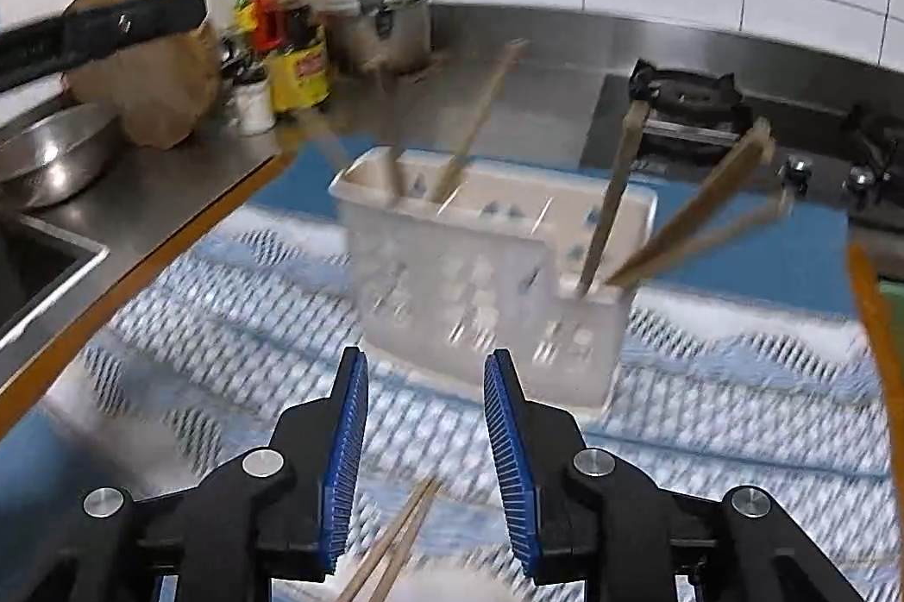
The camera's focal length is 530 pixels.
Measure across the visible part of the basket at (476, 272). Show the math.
Real size ~ 15.4 cm
Edge pixels: (462, 383), (492, 162)
Apparent size = sqrt((492 - 462)**2 + (383 - 162)**2) = 223 px
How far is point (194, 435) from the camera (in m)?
0.35
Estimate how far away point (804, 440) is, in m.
0.28
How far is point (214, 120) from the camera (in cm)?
91.7
